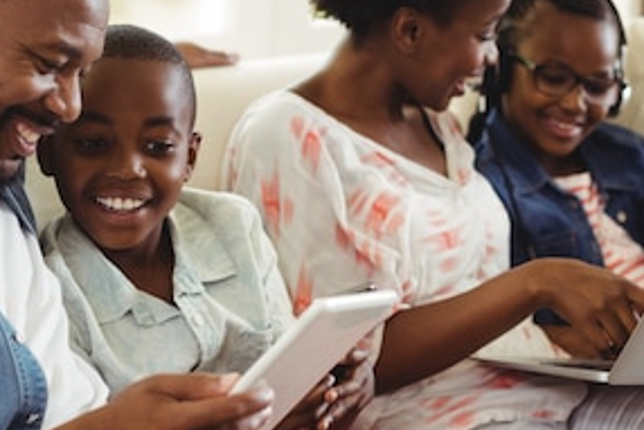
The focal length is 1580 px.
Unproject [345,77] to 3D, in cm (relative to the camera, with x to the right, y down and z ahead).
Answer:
(3, -19, 215)

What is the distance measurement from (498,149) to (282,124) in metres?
0.47

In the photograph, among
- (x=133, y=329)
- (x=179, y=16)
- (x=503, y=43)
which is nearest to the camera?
(x=133, y=329)

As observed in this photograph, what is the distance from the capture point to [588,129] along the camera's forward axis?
2393 millimetres

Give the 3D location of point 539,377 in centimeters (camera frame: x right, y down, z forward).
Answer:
(29, 22, 211)

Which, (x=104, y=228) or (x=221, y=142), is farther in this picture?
(x=221, y=142)

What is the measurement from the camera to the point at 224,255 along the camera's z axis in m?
1.85

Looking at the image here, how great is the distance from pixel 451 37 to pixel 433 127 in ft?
0.56

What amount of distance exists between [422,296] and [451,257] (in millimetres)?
79

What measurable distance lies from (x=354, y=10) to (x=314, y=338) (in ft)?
3.05

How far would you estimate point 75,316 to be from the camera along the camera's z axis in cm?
168

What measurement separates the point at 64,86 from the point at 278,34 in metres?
1.63

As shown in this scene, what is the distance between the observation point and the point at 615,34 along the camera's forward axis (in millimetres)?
2400

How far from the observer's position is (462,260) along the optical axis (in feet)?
7.00

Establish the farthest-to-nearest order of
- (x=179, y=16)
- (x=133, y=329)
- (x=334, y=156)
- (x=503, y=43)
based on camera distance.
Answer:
(x=179, y=16) → (x=503, y=43) → (x=334, y=156) → (x=133, y=329)

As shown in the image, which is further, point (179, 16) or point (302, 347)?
point (179, 16)

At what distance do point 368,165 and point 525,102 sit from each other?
15.7 inches

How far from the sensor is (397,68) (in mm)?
2158

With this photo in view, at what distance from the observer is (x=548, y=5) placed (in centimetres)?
237

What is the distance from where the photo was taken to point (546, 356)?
7.07ft

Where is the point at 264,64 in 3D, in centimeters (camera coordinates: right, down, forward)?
(-9, -22, 235)

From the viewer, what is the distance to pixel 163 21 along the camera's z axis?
3.15m
